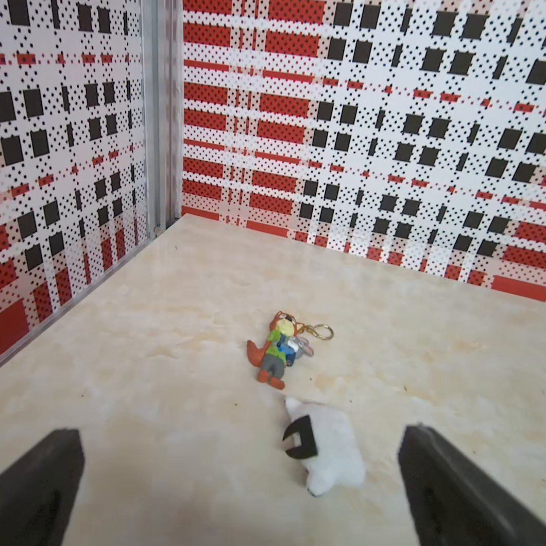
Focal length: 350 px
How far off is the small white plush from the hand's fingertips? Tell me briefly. About 0.148 m from the small white plush.
